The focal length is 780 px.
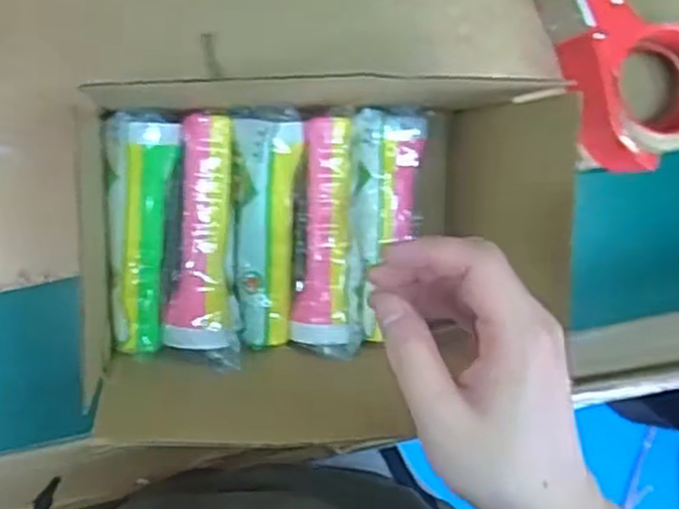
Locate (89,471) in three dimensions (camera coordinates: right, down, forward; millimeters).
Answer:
(-197, 169, 587)

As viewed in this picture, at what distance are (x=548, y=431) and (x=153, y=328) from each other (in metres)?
0.295

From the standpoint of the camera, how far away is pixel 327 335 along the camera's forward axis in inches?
22.00

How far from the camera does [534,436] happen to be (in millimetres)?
326

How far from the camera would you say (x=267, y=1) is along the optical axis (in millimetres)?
583

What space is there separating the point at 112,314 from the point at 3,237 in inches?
4.63

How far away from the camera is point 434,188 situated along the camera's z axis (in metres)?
0.616

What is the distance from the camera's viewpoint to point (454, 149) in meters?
0.605

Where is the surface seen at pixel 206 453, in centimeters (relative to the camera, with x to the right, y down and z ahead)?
(-10.7, 15.7, 60.6)

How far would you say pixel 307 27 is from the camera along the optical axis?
59.5 cm

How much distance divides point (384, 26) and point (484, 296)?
0.339 metres

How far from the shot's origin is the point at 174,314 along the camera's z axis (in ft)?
1.729

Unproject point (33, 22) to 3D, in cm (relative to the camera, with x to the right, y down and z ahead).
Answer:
(-22.3, -16.7, 54.5)

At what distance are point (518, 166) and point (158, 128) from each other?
23.2cm

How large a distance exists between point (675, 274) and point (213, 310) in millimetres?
381

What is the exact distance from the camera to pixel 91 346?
515mm

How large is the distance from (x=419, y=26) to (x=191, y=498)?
0.394 m

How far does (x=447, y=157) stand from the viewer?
610mm
